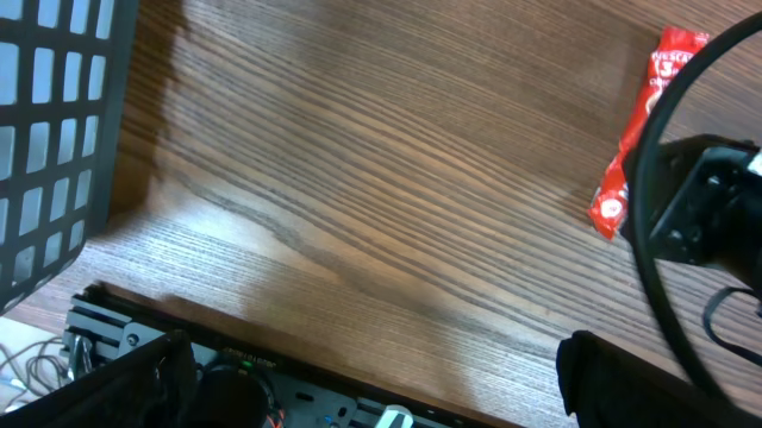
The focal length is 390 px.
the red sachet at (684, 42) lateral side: right
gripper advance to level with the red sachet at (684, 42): 22.4 centimetres
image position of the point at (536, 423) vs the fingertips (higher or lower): lower
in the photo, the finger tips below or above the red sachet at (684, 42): below
